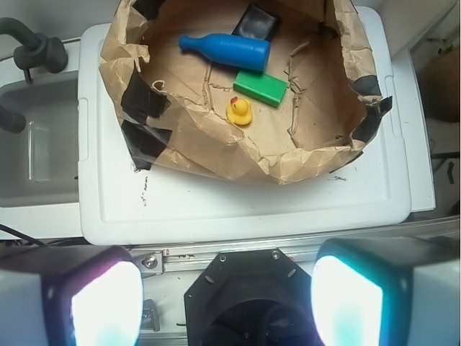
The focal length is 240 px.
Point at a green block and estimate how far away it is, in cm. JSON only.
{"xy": [264, 88], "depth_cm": 28.8}
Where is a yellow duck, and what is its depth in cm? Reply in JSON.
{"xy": [239, 113], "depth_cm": 28.1}
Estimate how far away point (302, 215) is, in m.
0.285
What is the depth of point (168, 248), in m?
0.291
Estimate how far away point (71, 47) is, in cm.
32.2
